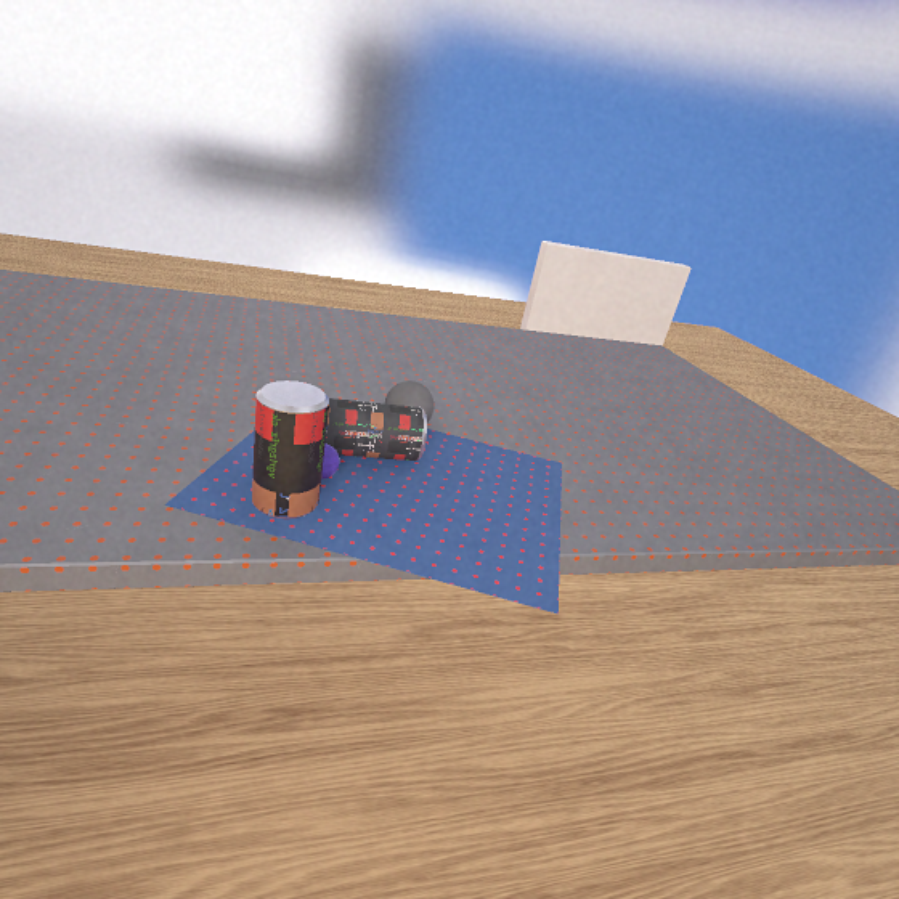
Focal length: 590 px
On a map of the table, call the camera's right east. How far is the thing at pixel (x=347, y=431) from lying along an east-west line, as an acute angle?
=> roughly 10°
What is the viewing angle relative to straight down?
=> roughly 63°
